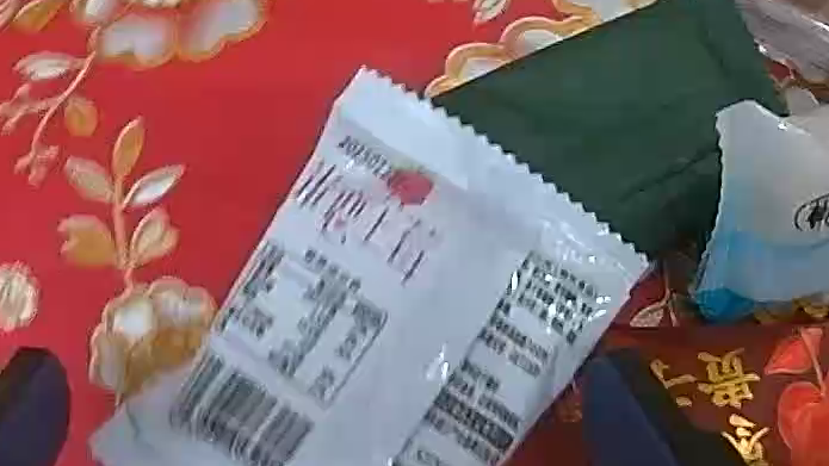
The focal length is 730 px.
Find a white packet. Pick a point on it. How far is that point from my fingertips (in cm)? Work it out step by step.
Where the fingertips would meet: at (320, 347), depth ≈ 13.1 cm
White packet: at (424, 290), depth ≈ 11.4 cm
Forward = object depth − fingertip depth = 11.4 − 13.1 = -1.7 cm
Right of the fingertips ≈ 1.6 cm
Down from the fingertips ≈ -1.4 cm
Total distance = √(forward² + right² + down²) = √((-1.7)² + 1.6² + (-1.4)²) = 2.7 cm
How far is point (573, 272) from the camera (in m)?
0.119
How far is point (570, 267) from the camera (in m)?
0.119
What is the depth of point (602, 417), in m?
0.101
